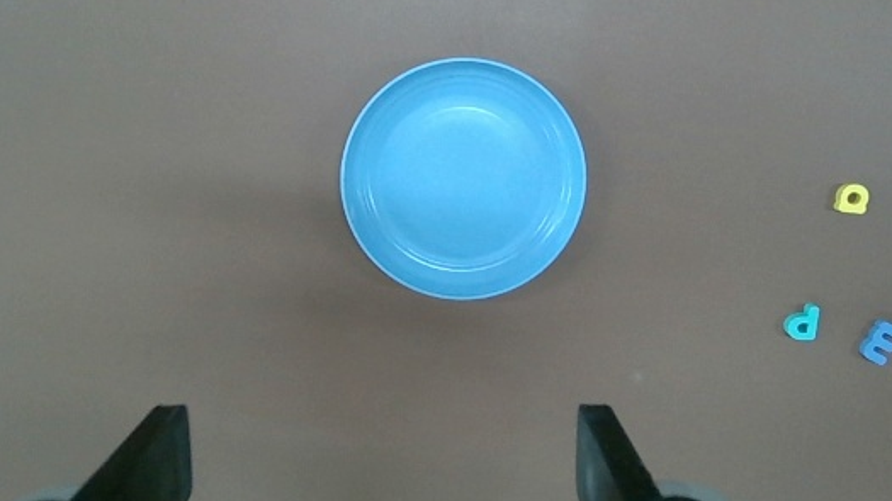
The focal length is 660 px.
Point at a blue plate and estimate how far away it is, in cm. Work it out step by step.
Position in the image: (464, 170)
Edge pixels: (345, 149), (582, 208)
Span in the image = sqrt((582 - 345)^2 + (208 - 149)^2) = 244 px
Real span ≈ 19.7 cm
Distance = focal length * real span / span in the image = 660 * 19.7 / 244 = 53.3 cm
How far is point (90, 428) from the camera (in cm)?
58.8
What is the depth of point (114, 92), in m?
0.540
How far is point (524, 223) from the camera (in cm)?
55.1
